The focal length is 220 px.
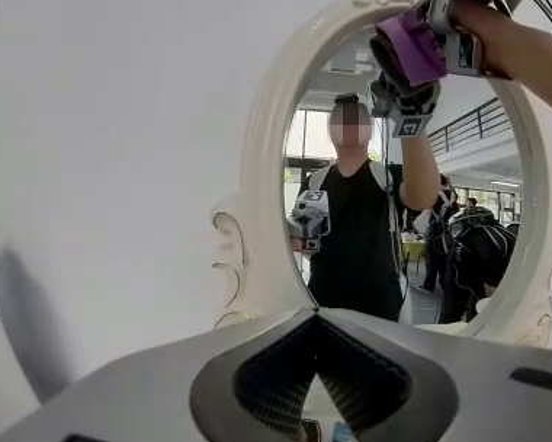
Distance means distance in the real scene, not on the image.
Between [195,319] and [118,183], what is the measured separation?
218 mm

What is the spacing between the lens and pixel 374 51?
0.263m

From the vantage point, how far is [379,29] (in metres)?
0.244

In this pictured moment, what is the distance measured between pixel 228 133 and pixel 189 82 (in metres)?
0.102

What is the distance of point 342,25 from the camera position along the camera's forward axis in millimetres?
229

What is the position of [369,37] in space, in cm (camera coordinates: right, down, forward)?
(13.7, -29.2, 25.8)

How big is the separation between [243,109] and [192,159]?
0.288ft

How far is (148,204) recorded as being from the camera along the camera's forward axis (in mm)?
283

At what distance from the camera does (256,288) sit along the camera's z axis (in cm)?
26.4

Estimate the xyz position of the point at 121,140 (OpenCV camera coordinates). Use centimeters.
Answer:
(-23.3, -11.4, 28.9)

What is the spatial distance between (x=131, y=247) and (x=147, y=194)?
8.1cm

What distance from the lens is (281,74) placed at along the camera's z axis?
24.2 centimetres

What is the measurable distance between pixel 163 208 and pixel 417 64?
1.381 feet

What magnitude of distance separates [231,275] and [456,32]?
38.5 centimetres

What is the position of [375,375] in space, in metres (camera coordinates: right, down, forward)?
(0.033, 0.056, 0.064)

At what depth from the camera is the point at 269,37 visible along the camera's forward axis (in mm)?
243

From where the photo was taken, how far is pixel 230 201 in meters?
0.258

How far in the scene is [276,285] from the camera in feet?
0.848
